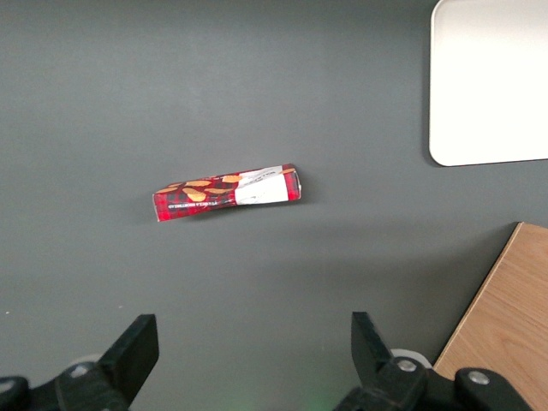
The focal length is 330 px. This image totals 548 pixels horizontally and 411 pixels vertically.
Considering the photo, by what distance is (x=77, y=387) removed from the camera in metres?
0.095

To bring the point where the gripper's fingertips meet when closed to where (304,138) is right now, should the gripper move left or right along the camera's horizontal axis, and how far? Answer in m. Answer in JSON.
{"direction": "right", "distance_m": 0.059}

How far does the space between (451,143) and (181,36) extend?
1.577 ft

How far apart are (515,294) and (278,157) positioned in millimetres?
449

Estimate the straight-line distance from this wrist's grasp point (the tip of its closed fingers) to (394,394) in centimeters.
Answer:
8.7

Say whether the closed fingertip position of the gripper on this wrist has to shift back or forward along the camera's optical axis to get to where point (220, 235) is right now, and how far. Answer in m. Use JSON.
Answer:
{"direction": "forward", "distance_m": 0.429}

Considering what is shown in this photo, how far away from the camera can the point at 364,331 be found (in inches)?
4.98

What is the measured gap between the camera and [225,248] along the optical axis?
0.597 m

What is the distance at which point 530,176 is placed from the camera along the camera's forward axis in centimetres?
57.7

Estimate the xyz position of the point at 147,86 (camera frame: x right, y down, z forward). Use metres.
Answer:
(-0.211, -0.202, 0.541)

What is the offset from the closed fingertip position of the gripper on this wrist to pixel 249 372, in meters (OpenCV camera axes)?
(-0.041, 0.265, 0.484)

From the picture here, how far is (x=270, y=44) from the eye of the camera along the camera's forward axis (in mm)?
531

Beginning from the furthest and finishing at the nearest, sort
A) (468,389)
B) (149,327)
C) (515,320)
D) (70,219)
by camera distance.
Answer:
(70,219), (515,320), (149,327), (468,389)

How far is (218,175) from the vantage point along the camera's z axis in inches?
22.48

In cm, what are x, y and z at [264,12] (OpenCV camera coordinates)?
(-2.0, -31.2, 52.2)

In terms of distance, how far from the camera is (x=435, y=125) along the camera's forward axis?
0.557m

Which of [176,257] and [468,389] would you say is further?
[176,257]

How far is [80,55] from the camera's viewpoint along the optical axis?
530mm

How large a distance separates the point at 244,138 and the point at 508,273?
511mm

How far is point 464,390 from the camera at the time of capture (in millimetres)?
92

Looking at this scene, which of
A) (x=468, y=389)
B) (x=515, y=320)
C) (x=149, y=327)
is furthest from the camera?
(x=515, y=320)

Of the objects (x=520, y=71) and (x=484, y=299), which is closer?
(x=520, y=71)

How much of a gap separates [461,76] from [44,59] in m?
0.677

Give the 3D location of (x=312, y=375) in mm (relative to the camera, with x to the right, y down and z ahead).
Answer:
(71, 326, 650)

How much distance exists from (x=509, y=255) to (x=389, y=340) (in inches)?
10.43

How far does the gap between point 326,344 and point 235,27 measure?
583mm

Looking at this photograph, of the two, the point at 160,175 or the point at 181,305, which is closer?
the point at 160,175
